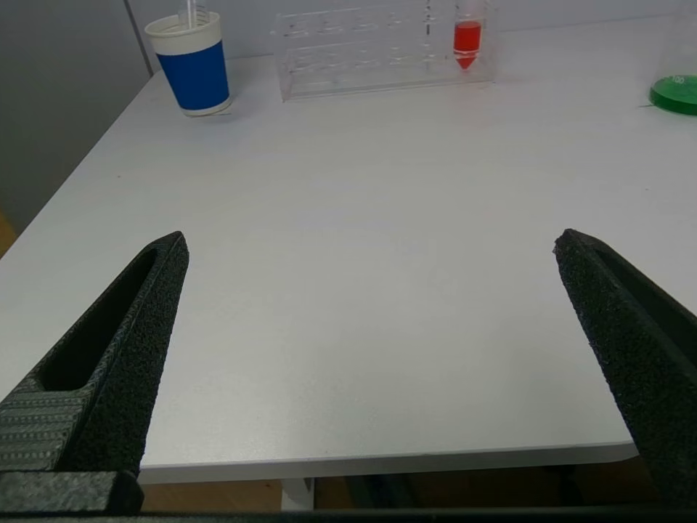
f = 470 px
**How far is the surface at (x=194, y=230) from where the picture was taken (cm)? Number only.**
35.9

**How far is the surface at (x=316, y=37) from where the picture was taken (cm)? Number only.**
61.0

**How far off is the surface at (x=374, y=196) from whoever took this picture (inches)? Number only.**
14.6

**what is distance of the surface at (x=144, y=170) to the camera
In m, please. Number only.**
0.440

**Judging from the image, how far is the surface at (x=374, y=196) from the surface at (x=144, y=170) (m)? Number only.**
0.228

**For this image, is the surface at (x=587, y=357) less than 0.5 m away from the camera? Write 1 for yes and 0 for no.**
1

